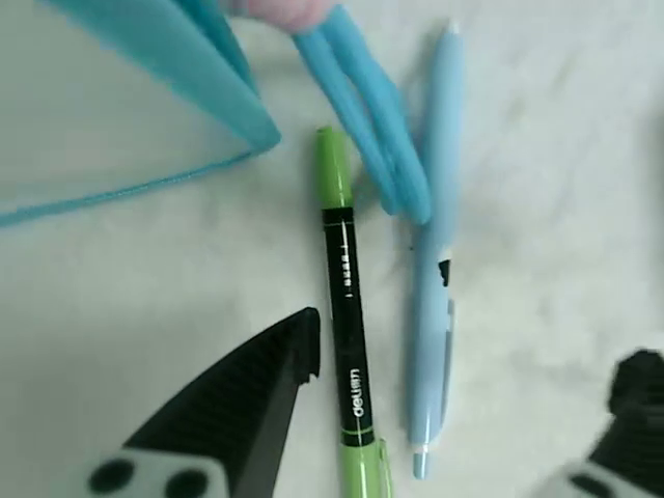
**Question:** In this photo, does the light blue plastic pen @ <435, 260> lie less than 6 cm from the point the shot was taken from? (yes/no)
**Answer:** No

**Question:** How far is the light blue plastic pen @ <435, 260> away from pixel <221, 432>?
**Answer:** Just about 9.3 cm.

**Question:** Determine whether pixel <221, 432> is located at a distance greater than 3 cm from the camera. (yes/no)
**Answer:** Yes

**Question:** Estimate the real-world distance between pixel <478, 103> and pixel <616, 303>.
**Answer:** ~8.4 cm

**Question:** What depth would a depth sensor at the camera report for pixel <516, 29>?
**Answer:** Roughly 15.2 cm.

**Question:** Does the gap between the lens and pixel <330, 186> exceed 36 cm? (yes/no)
**Answer:** No

